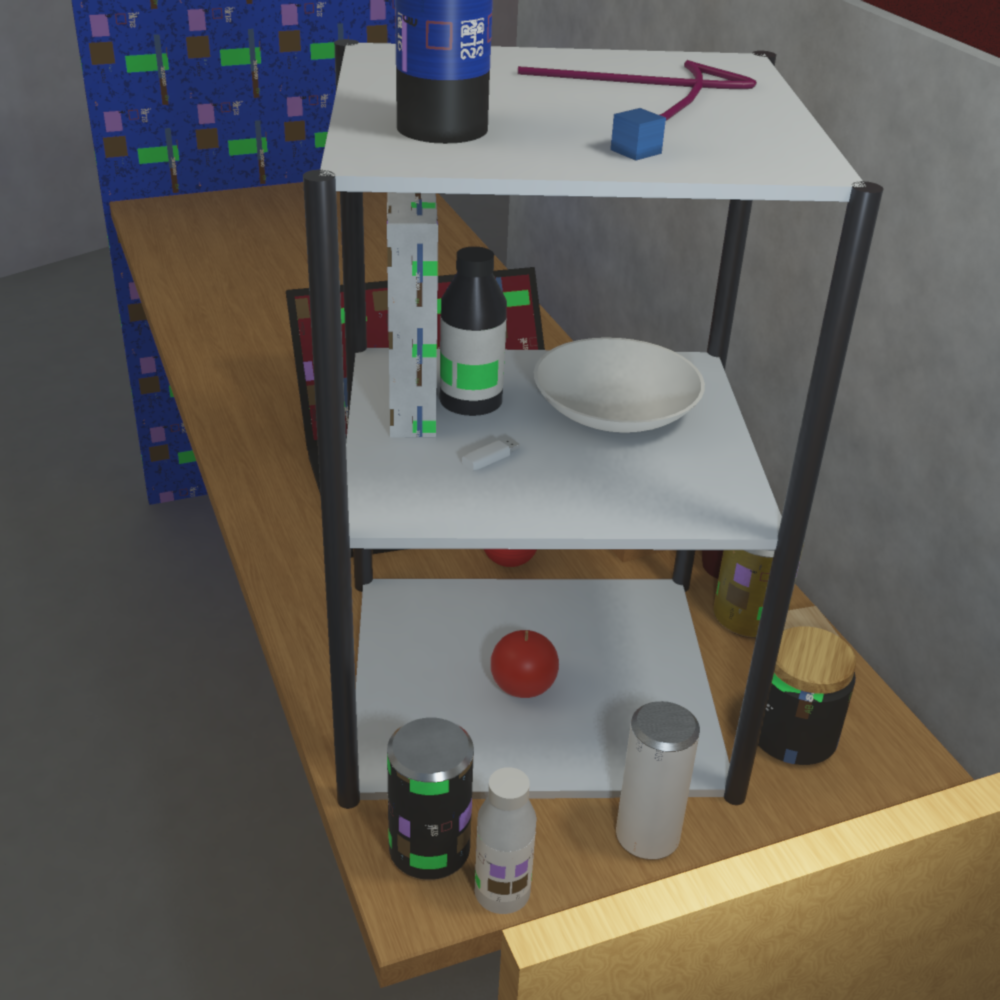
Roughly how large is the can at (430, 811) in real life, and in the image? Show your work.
Actual span ≈ 13.2 cm
Edge pixels: (430, 717), (430, 879)
Apparent span = 879 − 717 = 162 px
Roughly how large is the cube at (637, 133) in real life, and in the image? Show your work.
Actual span ≈ 3.4 cm
Edge pixels: (635, 160), (640, 108)
Apparent span = √((640 − 635)² + (160 − 108)²) = 52 px
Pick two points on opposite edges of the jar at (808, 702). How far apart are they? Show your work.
Actual span ≈ 12.0 cm
Edge pixels: (795, 763), (825, 630)
Apparent span = √((825 − 795)² + (763 − 630)²) = 136 px
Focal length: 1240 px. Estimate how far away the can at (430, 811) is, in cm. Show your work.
Depth = focal length × actual span ÷ apparent span = 1240 × 13.2 ÷ 162 = 101.0 cm
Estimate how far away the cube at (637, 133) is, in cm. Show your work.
Depth = focal length × actual span ÷ apparent span = 1240 × 3.4 ÷ 52 = 81.1 cm
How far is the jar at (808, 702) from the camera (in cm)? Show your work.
Depth = focal length × actual span ÷ apparent span = 1240 × 12.0 ÷ 136 = 109.4 cm
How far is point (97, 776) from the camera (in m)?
1.869
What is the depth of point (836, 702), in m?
1.053
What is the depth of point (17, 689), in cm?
201.3
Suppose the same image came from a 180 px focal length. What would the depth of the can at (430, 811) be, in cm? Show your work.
Depth = focal length × actual span ÷ apparent span = 180 × 13.2 ÷ 162 = 14.7 cm
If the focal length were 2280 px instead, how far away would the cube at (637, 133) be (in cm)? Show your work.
Depth = focal length × actual span ÷ apparent span = 2280 × 3.4 ÷ 52 = 149.1 cm
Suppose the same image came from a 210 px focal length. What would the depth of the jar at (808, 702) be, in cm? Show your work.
Depth = focal length × actual span ÷ apparent span = 210 × 12.0 ÷ 136 = 18.5 cm
